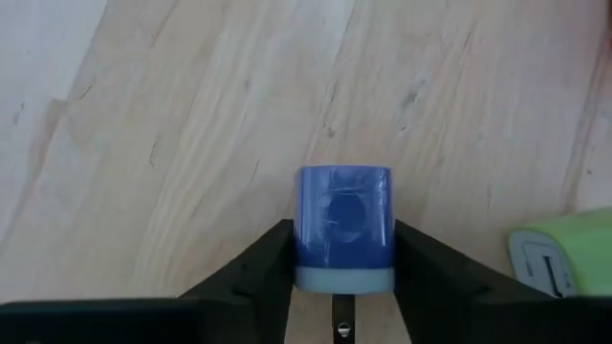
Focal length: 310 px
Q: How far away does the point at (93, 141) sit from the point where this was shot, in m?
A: Somewhere near 0.120 m.
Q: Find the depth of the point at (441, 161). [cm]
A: 11.8 cm from the camera.
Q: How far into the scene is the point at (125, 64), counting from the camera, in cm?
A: It's about 12.2 cm away.
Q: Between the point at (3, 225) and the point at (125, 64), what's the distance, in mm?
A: About 77 mm apart.
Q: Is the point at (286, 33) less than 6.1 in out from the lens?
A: yep
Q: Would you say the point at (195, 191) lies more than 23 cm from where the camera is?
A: nope
